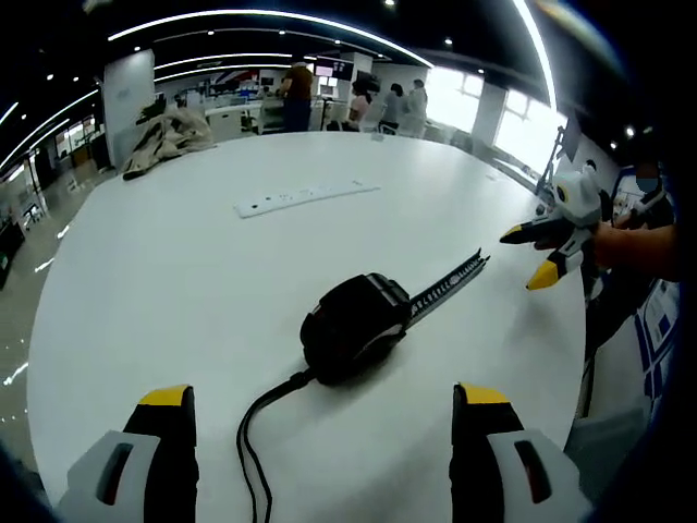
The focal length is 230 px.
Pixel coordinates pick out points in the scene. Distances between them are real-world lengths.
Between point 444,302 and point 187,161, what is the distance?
739mm

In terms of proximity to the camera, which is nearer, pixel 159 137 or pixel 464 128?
pixel 159 137

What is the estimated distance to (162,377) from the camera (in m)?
0.155

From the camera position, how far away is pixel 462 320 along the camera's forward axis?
0.247 meters

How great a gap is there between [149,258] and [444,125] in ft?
18.443

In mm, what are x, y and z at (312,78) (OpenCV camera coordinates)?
(-267, -2328, 2002)

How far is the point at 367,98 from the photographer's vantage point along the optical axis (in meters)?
2.293

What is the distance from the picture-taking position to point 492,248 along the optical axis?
15.08 inches

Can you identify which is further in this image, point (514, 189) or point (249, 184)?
point (514, 189)

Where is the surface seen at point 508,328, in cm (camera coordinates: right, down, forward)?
(23.5, 7.1, 24.5)

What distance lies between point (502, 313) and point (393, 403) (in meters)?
0.215

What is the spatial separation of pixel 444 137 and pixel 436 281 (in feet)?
17.099

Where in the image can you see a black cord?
(263,403)

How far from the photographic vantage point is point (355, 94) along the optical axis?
2.372 m

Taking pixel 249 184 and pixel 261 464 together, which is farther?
pixel 249 184

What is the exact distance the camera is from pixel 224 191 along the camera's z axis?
0.398 m

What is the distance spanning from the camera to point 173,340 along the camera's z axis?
0.183 meters

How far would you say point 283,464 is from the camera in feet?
0.422
